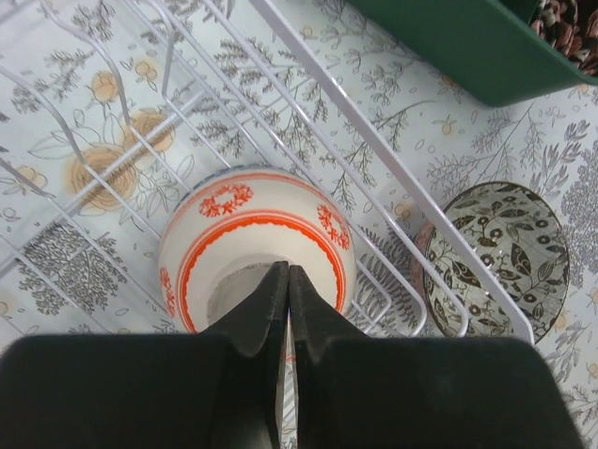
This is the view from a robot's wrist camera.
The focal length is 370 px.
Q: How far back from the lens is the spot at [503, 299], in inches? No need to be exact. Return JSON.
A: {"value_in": 7}
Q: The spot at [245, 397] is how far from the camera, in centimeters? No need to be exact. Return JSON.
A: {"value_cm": 5}
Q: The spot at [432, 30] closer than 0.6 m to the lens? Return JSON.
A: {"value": true}
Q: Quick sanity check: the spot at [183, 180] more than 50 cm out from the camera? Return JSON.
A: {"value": false}
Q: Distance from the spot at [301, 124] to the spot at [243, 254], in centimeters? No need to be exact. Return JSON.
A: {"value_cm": 14}
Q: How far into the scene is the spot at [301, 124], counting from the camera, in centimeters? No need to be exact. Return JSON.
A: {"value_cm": 27}
